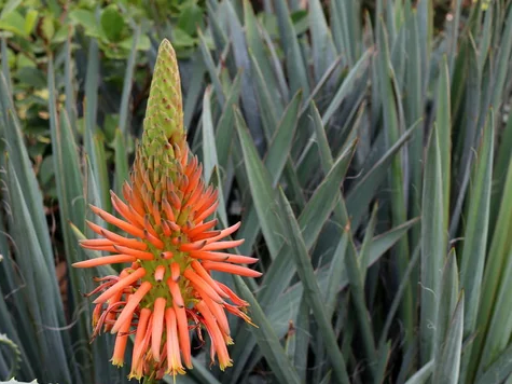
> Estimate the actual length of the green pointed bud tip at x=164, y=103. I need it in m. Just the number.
0.055
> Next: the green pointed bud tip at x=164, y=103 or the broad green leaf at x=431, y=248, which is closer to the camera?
green pointed bud tip
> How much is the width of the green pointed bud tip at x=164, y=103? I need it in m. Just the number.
0.017
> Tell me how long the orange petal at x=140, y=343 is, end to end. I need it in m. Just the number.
0.035
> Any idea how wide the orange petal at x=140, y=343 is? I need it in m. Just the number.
0.006
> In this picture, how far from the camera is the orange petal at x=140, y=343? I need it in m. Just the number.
0.555
